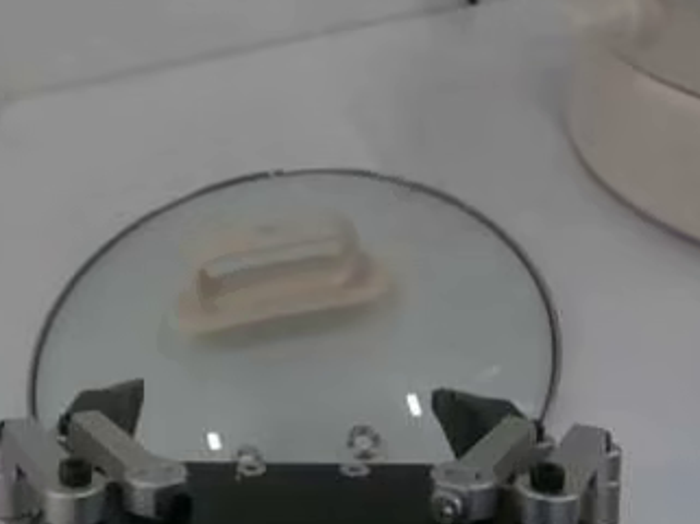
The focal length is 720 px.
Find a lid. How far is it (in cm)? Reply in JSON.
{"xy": [315, 293], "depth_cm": 36.6}
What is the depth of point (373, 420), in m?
0.344
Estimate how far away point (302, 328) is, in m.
0.389
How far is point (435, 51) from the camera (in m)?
0.622
